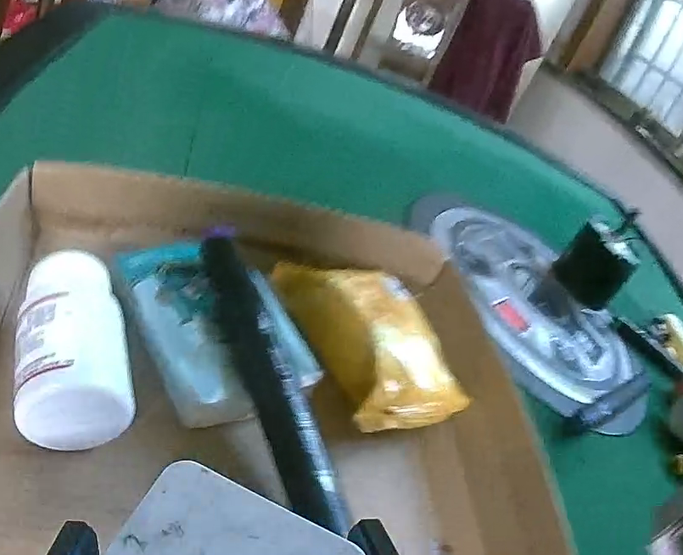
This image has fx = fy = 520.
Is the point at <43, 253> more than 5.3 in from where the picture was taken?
yes
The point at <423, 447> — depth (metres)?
0.198 m
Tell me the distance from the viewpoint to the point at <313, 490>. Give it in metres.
0.133 m
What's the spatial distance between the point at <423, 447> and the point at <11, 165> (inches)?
9.6 in
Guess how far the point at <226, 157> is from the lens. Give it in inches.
12.4 in
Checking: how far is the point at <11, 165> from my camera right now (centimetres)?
23.2 cm
